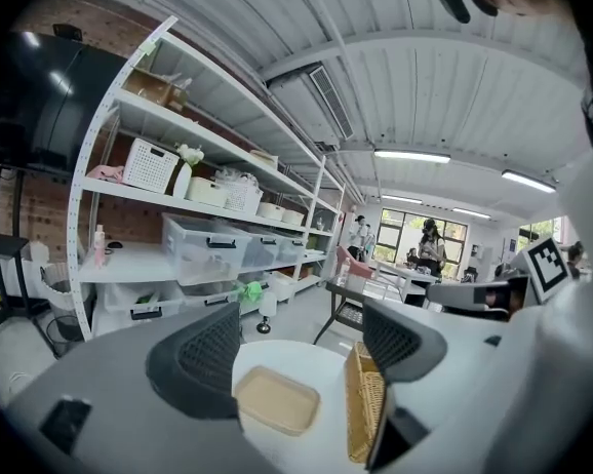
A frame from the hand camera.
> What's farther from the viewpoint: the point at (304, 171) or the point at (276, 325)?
the point at (304, 171)
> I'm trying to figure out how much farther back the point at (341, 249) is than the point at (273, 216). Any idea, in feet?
The point at (341, 249) sits 3.9 feet further back.
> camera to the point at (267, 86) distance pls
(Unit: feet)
It's about 4.8 feet away.
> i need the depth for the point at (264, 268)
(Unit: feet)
It's about 4.5 feet away.
